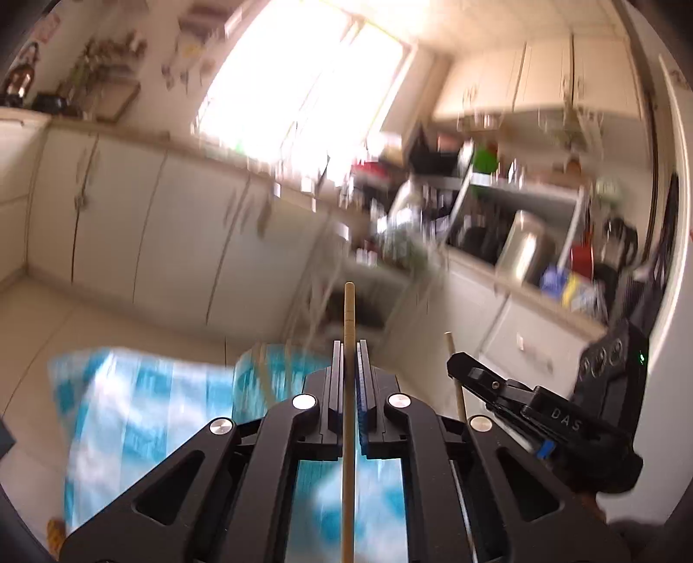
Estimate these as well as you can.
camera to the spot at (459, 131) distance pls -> 54.1 in.
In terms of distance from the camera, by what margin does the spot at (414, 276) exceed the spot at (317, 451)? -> 41.0 in.
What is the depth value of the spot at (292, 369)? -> 10.6 in.
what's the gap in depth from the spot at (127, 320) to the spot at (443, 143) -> 23.0 in.
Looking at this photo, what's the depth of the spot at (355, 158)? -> 54.8 in.
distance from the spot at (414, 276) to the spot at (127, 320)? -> 51.2 in.
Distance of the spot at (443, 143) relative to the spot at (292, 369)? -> 67.6 in.
